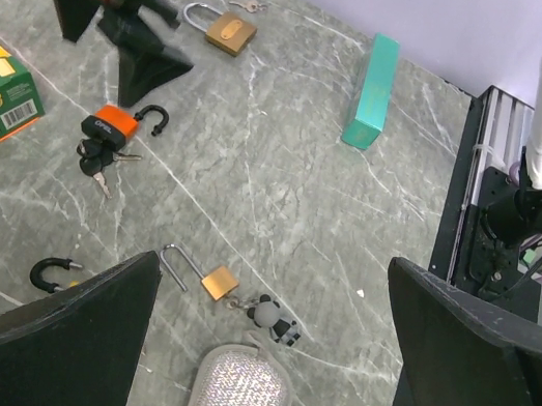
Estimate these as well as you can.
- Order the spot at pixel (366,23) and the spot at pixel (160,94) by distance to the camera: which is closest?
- The spot at pixel (160,94), by the look of it.
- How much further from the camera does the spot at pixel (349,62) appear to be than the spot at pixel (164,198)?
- My estimate is 0.183 meters.
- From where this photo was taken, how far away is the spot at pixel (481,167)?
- Estimated at 0.606 meters.
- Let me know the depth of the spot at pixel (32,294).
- I'd say 0.376 meters.
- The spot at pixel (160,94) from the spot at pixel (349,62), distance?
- Close to 0.300 meters.
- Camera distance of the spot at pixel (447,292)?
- Somewhere near 0.102 meters.
